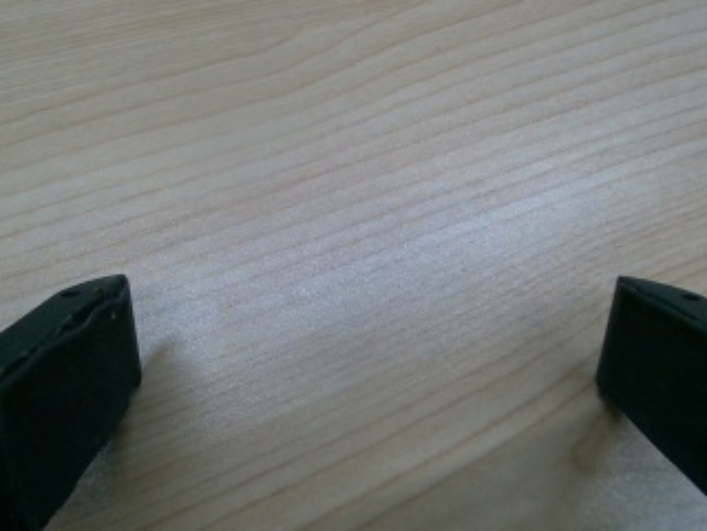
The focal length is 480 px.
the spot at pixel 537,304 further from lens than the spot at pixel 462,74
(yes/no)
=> No.
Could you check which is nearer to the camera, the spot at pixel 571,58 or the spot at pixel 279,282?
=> The spot at pixel 279,282.
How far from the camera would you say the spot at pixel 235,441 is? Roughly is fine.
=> About 91 millimeters.
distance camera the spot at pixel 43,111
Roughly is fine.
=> About 123 millimeters.
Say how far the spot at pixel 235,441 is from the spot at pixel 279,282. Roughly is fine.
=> About 34 millimeters.
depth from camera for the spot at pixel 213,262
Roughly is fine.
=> About 107 millimeters.
